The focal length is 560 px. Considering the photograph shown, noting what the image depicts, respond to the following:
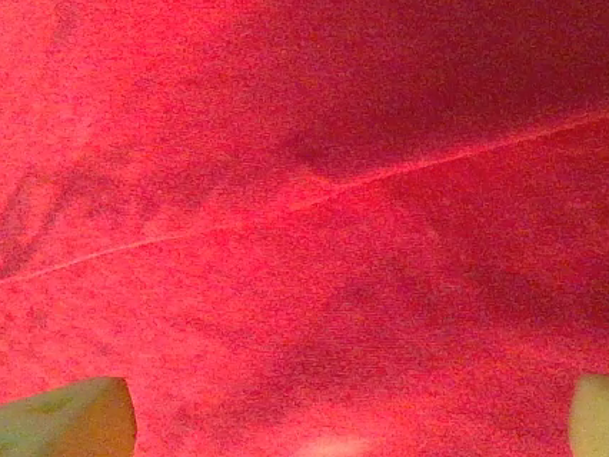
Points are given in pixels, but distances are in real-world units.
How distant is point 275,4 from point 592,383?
9.7cm

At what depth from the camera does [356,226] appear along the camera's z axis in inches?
5.22

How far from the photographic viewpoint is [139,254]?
19.3cm

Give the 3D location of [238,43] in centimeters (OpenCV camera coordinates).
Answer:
(-1.6, -4.4, 13.2)

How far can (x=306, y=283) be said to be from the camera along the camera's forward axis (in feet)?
0.486

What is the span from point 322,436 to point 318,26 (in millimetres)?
114

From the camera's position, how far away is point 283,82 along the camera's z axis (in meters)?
0.128

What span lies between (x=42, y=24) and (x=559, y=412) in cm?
17.7

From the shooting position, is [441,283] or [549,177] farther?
[441,283]

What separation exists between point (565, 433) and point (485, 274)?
0.124 feet

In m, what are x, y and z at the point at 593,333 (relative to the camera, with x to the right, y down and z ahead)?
(0.056, 0.020, 0.106)

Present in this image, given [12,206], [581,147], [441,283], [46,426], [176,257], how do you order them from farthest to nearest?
[12,206] > [176,257] > [441,283] > [581,147] > [46,426]

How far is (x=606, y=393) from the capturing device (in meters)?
0.080

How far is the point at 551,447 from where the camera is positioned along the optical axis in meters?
0.120

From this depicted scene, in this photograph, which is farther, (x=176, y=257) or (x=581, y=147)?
(x=176, y=257)

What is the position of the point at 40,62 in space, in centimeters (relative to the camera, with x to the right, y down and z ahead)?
(-8.4, -5.3, 18.1)

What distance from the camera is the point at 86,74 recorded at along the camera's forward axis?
16.9 cm

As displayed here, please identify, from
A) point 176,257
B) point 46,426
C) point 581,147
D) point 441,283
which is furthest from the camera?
point 176,257

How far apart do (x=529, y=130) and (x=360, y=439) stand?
0.322ft

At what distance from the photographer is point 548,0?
9.1 cm

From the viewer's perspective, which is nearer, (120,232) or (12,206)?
(120,232)

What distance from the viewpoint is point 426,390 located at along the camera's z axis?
0.136 meters

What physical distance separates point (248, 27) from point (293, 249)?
56 millimetres
